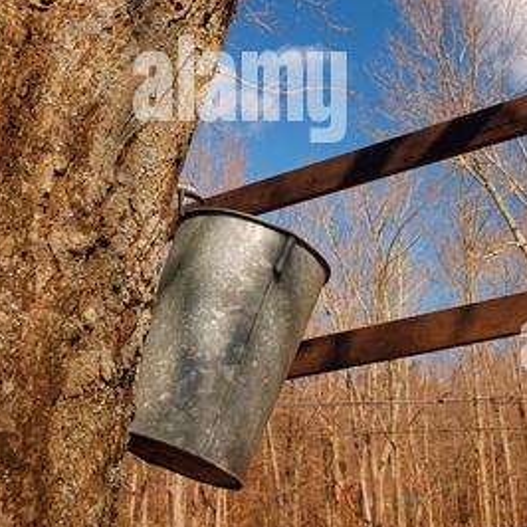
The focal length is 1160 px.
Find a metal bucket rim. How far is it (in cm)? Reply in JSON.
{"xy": [260, 222], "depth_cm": 191.2}
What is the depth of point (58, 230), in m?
1.265
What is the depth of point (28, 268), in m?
1.246
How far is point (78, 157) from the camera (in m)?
1.293
